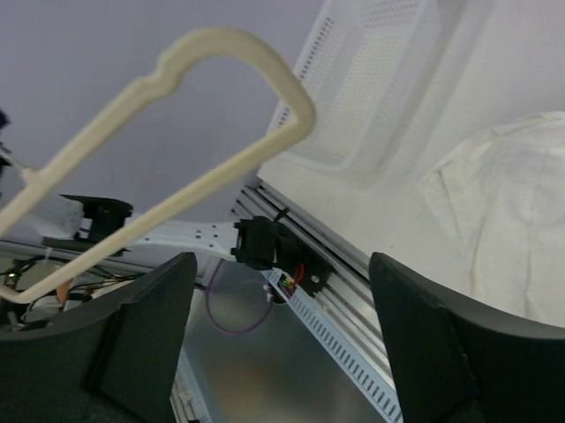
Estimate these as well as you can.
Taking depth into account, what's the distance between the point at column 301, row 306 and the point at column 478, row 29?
~22 inches

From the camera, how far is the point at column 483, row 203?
18 inches from the camera.

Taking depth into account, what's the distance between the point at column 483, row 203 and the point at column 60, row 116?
Around 29 inches, point to point.

